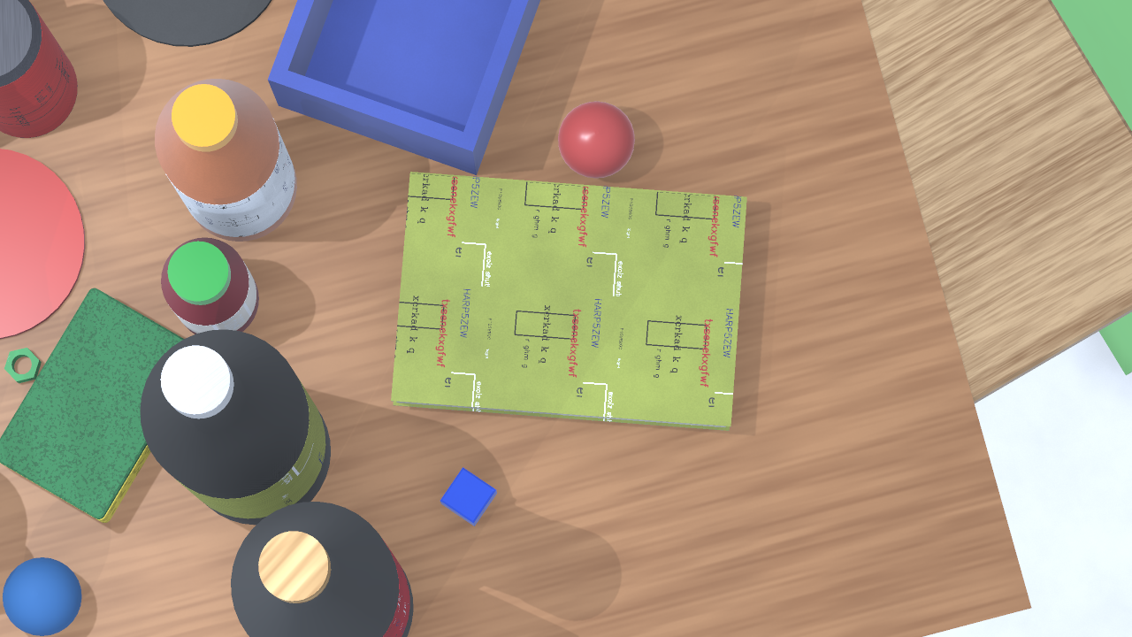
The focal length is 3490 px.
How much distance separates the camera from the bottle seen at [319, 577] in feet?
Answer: 4.9 feet
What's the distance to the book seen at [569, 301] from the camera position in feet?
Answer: 5.9 feet
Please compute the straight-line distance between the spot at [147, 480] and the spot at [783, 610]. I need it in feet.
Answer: 1.1 feet
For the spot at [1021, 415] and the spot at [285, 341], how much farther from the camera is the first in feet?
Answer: 2.1 feet
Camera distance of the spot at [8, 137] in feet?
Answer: 6.0 feet
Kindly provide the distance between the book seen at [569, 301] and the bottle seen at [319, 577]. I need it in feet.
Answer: 1.1 feet
